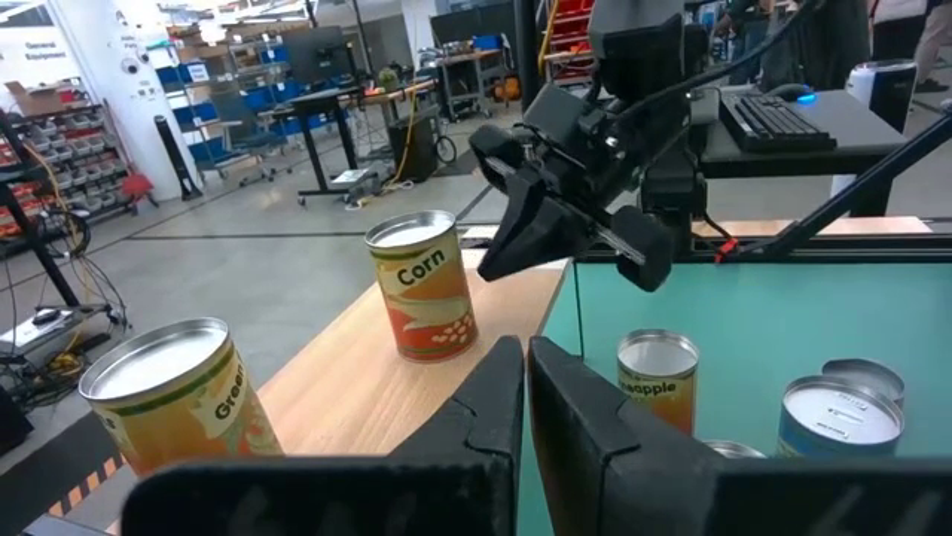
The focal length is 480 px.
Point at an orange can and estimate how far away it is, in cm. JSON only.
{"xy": [659, 355], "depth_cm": 40.7}
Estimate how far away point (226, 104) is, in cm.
516.5
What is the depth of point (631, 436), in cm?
6.2
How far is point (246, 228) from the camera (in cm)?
409.1
